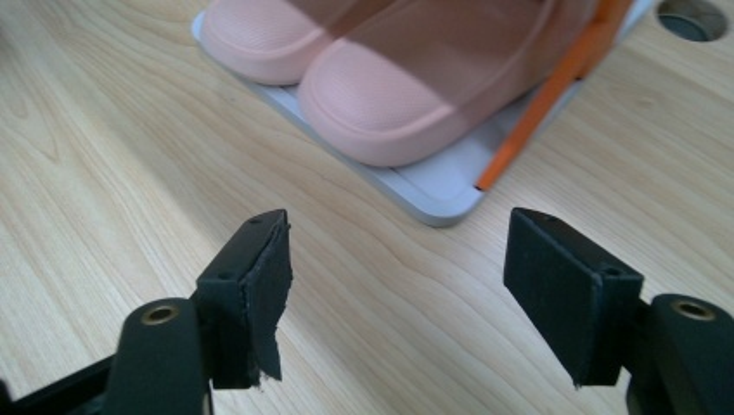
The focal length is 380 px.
Q1. Depth to the grey shelf @ column 433, row 201, please. I need it in cm.
A1. 20.5 centimeters

Q2. How far from the camera would you say the slippers @ column 407, row 78 is in cm?
A2. 20.9 centimeters

Q3. From the camera, how far is the surface at column 478, row 374 in cm?
A3. 17.9 centimeters

Q4. Kindly provide the distance between the grey shelf @ column 433, row 201 and the orange post @ column 535, row 104. I need it in cm.
A4. 6.9 centimeters

Q5. Which is the far one, the surface at column 28, row 175 or the orange post @ column 535, row 104?
A5. the surface at column 28, row 175

Q6. I want to know how far the surface at column 38, row 196 is from the camera. I need it in cm.
A6. 22.6 centimeters

